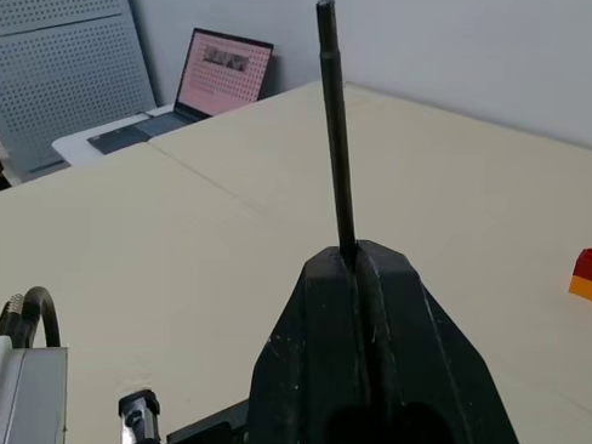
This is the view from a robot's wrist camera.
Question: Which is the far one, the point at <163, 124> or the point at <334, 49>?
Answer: The point at <163, 124>

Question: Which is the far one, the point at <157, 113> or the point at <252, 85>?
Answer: The point at <157, 113>

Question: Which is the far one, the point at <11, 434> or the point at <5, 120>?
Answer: The point at <5, 120>

